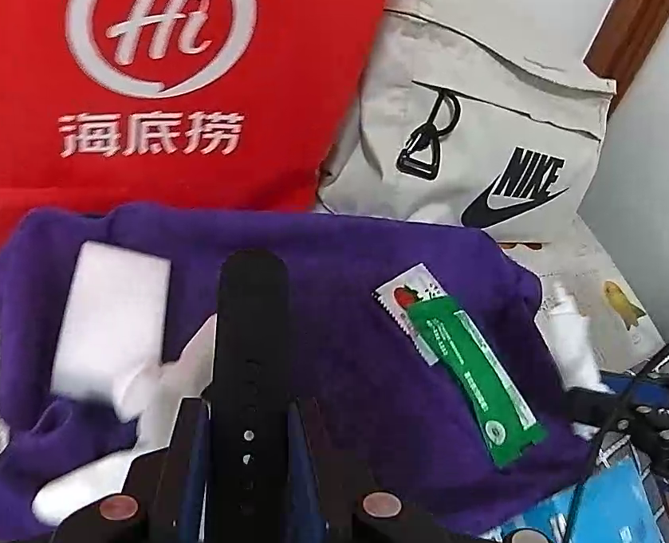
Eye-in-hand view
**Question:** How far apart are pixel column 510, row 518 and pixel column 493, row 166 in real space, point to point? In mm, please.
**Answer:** roughly 248mm

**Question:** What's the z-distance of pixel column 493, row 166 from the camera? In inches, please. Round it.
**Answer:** Roughly 14in from the viewpoint.

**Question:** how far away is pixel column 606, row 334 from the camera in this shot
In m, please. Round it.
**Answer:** The camera is 0.43m from pixel column 606, row 334.

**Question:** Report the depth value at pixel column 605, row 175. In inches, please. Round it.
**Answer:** Approximately 26in.

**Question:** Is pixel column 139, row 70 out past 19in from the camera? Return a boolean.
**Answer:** false

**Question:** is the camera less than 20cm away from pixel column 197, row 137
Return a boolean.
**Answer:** false

